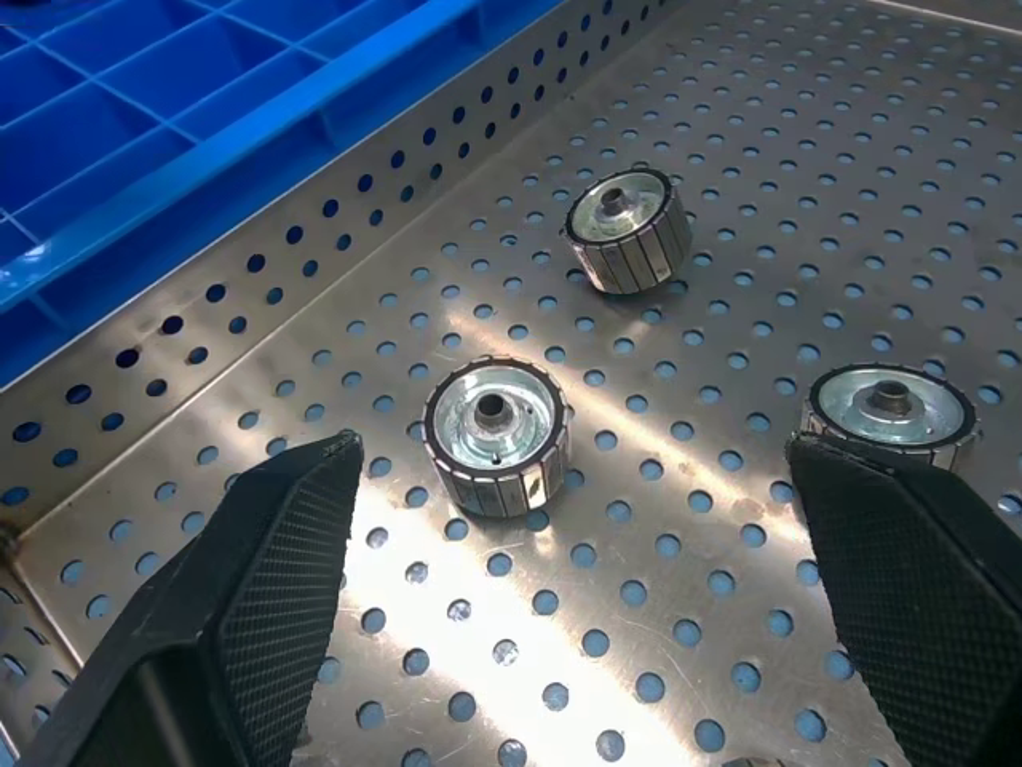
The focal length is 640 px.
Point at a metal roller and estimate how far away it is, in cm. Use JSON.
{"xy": [495, 419], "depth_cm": 17.1}
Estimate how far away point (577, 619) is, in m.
0.17
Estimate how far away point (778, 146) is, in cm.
26.5
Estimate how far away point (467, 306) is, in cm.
23.8
